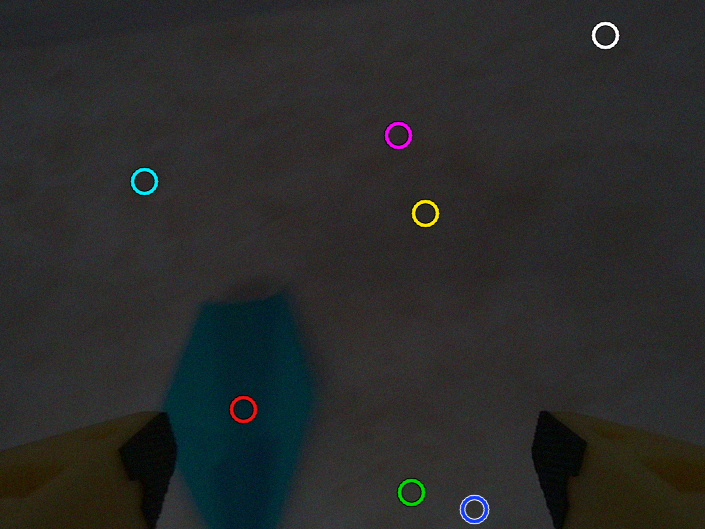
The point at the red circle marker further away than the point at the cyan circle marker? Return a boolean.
False
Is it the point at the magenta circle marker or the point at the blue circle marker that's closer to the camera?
The point at the blue circle marker.
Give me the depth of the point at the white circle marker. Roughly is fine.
399 millimeters.
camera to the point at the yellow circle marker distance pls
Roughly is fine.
348 millimeters.
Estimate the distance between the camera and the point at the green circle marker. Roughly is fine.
272 millimeters.
